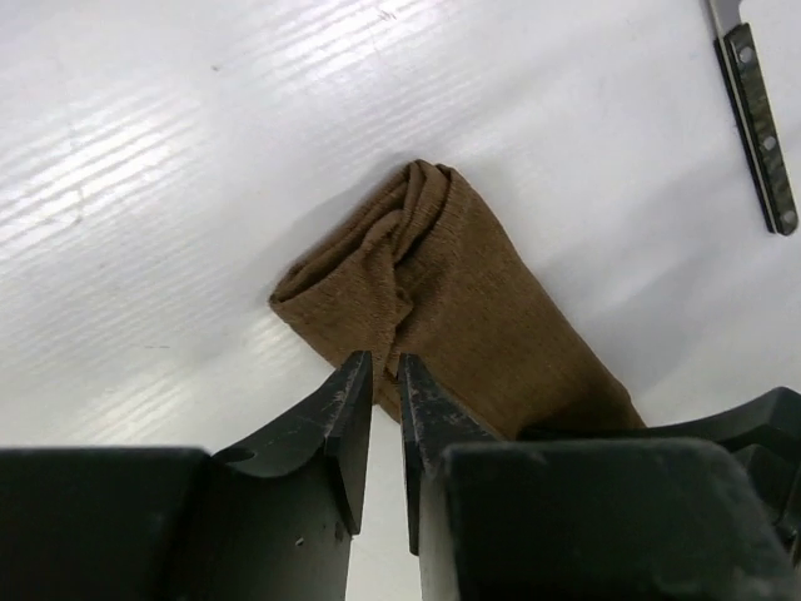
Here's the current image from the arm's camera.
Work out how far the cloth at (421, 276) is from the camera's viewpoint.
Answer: 193 millimeters
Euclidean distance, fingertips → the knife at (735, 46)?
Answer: 209 millimeters
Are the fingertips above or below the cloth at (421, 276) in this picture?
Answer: below
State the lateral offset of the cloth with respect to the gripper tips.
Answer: 13 millimeters right
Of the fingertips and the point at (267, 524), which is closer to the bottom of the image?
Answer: the point at (267, 524)
